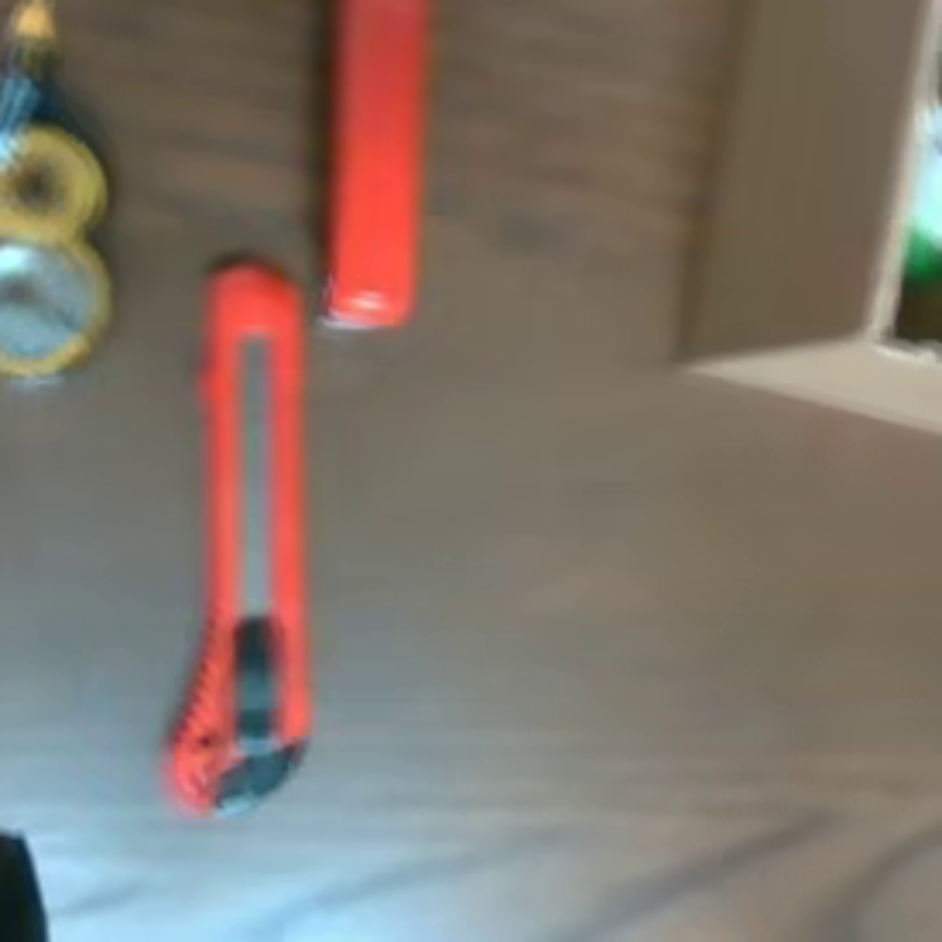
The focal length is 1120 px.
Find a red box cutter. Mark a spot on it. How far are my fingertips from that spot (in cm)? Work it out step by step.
Where the fingertips would meet: at (501, 899), depth ≈ 9.5 cm
Red box cutter: at (248, 714), depth ≈ 30.2 cm
Forward = object depth - fingertip depth = 30.2 - 9.5 = 20.7 cm
Right of the fingertips ≈ -7.1 cm
Down from the fingertips ≈ 2.3 cm
Distance = √(forward² + right² + down²) = √(20.7² + (-7.1)² + 2.3²) = 22.0 cm
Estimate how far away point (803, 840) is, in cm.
37.0
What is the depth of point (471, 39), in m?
0.33
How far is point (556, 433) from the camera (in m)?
0.34
